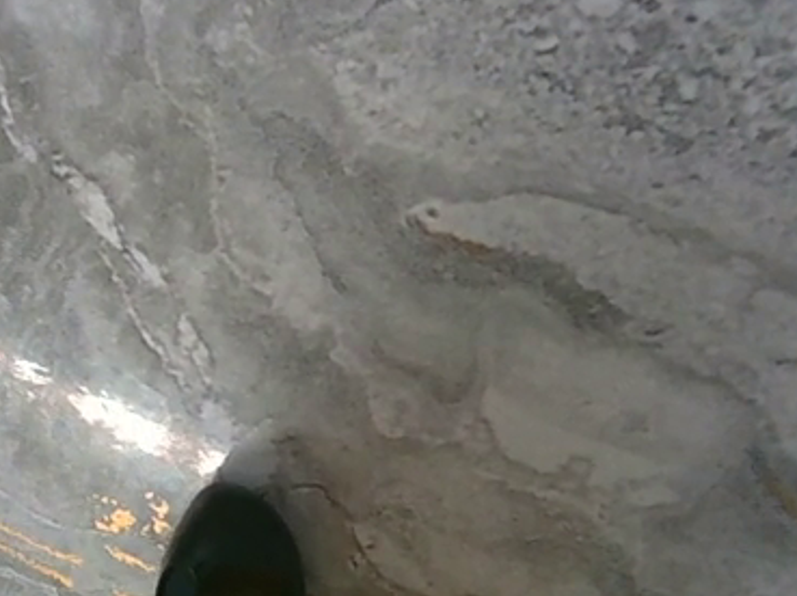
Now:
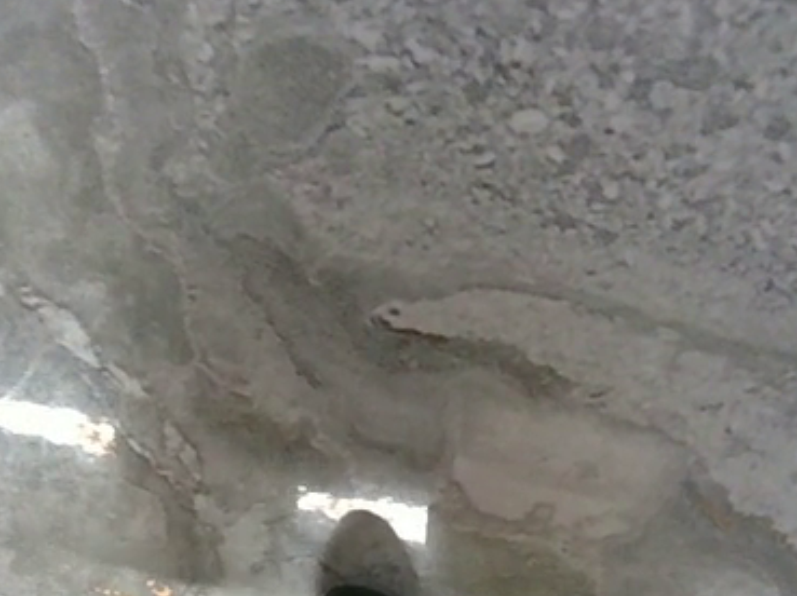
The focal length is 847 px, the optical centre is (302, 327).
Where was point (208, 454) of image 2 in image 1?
[221, 356]
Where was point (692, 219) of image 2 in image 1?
[782, 129]
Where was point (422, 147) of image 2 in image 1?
[478, 27]
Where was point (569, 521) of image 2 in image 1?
[608, 482]
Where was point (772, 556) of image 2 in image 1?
out of view
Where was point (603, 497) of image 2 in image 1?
[651, 457]
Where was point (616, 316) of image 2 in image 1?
[683, 239]
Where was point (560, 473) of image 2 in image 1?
[603, 422]
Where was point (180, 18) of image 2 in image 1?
out of view
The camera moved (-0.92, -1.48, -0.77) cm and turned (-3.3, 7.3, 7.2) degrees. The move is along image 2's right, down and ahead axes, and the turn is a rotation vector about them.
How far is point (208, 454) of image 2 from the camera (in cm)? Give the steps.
Same point in image 1: (221, 356)
Lens distortion: small
With the camera's turn undone = (221, 356) rotated by (3.3, -7.3, -7.2) degrees = (112, 324)
Shift in y = 324 - 454 = -130 px
Pixels from centre = 324 - 327 = -3 px
Depth = (focal length * move down - pixels from centre * move ahead) / shift = (847 * (-1.48) - (-3) * (-0.77)) / (-130) = (-1253.56 - 2.31) / (-130) = -1255.87 / (-130) = 9.7 cm
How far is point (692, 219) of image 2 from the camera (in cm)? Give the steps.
Same point in image 1: (782, 129)
Lens distortion: small
With the camera's turn undone = (782, 129) rotated by (3.3, -7.3, -7.2) degrees = (626, 40)
Shift in y = 40 - 219 = -179 px
Pixels from centre = 40 - 327 = -287 px
Depth = (focal length * move down - pixels from centre * move ahead) / shift = (847 * (-1.48) - (-287) * (-0.77)) / (-179) = (-1253.56 - 220.99) / (-179) = -1474.55 / (-179) = 8.2 cm
